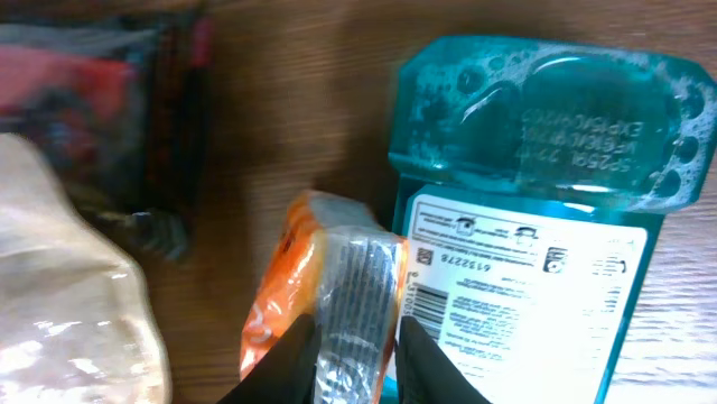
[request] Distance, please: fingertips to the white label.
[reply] 1.8 inches, roughly.
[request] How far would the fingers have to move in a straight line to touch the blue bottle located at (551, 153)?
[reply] Something like 2.6 inches.
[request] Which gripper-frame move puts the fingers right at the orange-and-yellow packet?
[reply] Move the gripper 0.2 inches to the left, 0.7 inches up and 0.0 inches forward.
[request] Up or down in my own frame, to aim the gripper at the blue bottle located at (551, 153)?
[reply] To aim directly at the blue bottle located at (551, 153), the end effector must shift, in its own frame, up.
